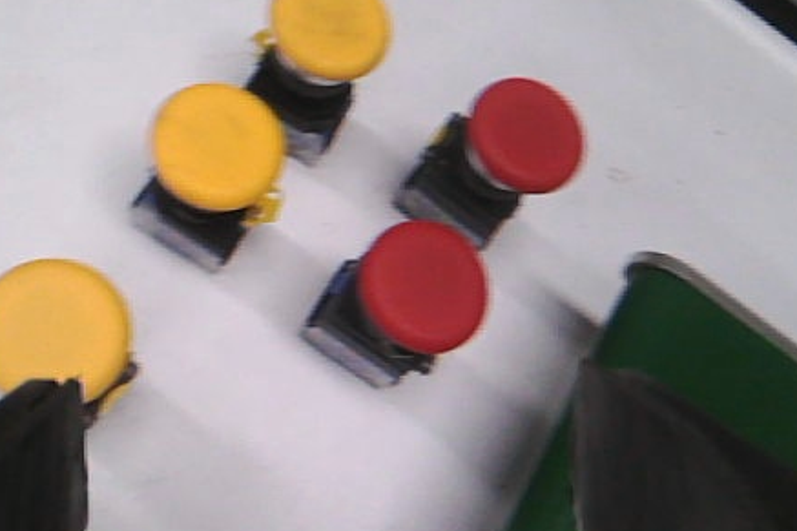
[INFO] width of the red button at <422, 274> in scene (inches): 1.4
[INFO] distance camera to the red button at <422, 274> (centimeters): 25.1
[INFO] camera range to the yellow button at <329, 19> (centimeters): 27.0
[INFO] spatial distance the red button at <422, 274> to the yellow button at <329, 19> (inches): 3.3
